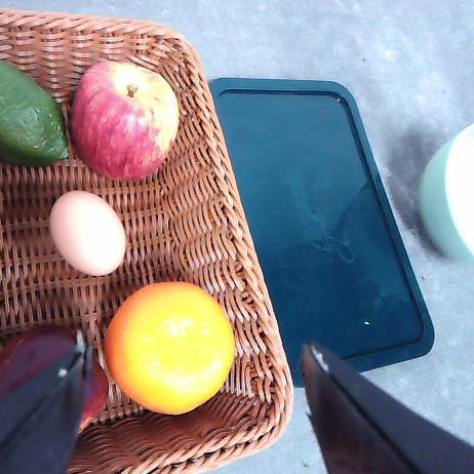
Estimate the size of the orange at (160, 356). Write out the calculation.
Physical span ≈ 7.4 cm
Endpoints: (124, 392), (216, 301)
Apparent span = √((216 - 124)² + (392 - 301)²) = 129 px
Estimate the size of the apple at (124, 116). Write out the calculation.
Physical span ≈ 7.6 cm
Endpoints: (108, 177), (138, 66)
Apparent span = √((138 - 108)² + (177 - 66)²) = 115 px
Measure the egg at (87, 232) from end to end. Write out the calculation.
Physical span ≈ 5.6 cm
Endpoints: (56, 201), (119, 264)
Apparent span = √((119 - 56)² + (264 - 201)²) = 89 px
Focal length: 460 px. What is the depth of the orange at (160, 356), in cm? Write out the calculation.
Depth = focal length × physical span / apparent span = 460 × 7.4 / 129 = 26.4 cm
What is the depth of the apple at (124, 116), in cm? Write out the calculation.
Depth = focal length × physical span / apparent span = 460 × 7.6 / 115 = 30.4 cm
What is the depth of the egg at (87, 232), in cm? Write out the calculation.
Depth = focal length × physical span / apparent span = 460 × 5.6 / 89 = 28.9 cm
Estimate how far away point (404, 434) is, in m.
0.08
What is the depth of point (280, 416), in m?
0.28
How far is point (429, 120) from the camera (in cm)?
51.4
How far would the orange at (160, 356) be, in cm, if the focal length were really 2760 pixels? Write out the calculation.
Depth = focal length × physical span / apparent span = 2760 × 7.4 / 129 = 158.3 cm
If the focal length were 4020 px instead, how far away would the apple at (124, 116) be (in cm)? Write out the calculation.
Depth = focal length × physical span / apparent span = 4020 × 7.6 / 115 = 265.7 cm
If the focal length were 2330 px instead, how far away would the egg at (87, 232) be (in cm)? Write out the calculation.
Depth = focal length × physical span / apparent span = 2330 × 5.6 / 89 = 146.6 cm
